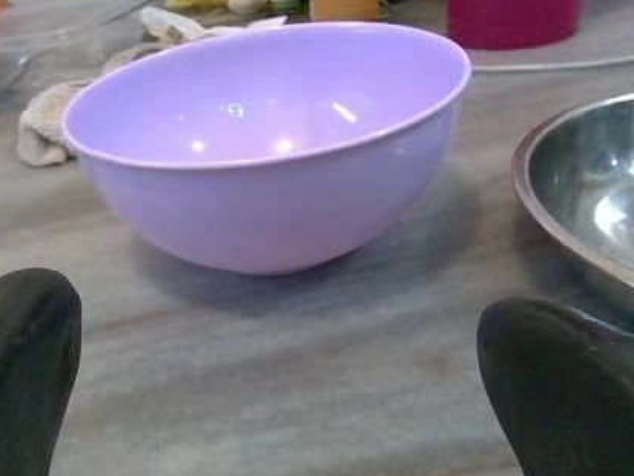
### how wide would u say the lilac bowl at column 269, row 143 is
Something like 114 mm.

